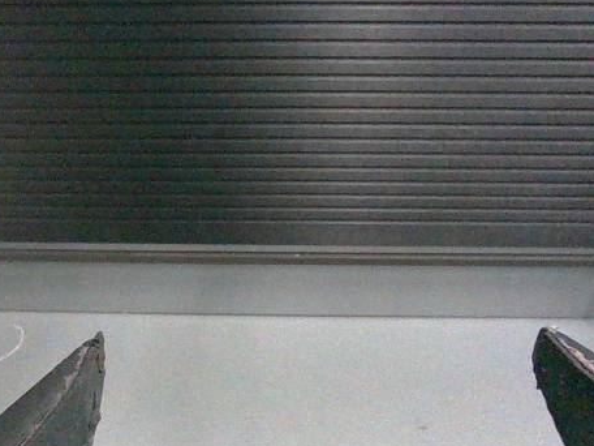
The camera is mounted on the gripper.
- The point at (38, 1) is how far from the camera? Round it.
- roughly 65 centimetres
- Is the separation between the point at (219, 51) and the camera under 50 centimetres? Reply YES or NO.
- NO
- Depth-wise, the point at (229, 357) or the point at (72, 94): which comes first?
- the point at (72, 94)
- Compute the norm of the vector from the point at (229, 357) to the point at (38, 1). Round it.
- roughly 58 centimetres
- Quick one: depth of the point at (473, 25)? Round it.
- roughly 68 centimetres
- Find the distance between the point at (477, 248) and the camera. Round it.
- roughly 86 centimetres
- What's the distance to the point at (528, 61) from the camera position? Round it.
- roughly 72 centimetres
